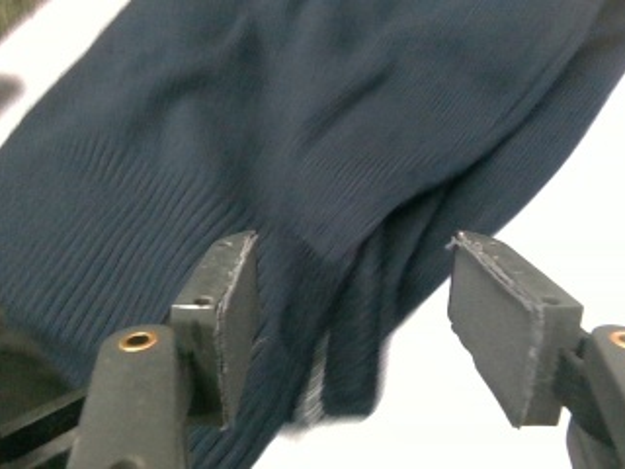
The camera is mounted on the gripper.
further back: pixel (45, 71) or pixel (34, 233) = pixel (45, 71)
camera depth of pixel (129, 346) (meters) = 0.068
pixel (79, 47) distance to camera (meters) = 0.275
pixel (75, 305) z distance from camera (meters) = 0.154
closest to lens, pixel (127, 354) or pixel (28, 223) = pixel (127, 354)
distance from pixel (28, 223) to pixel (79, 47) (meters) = 0.164
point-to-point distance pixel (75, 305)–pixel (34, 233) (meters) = 0.037
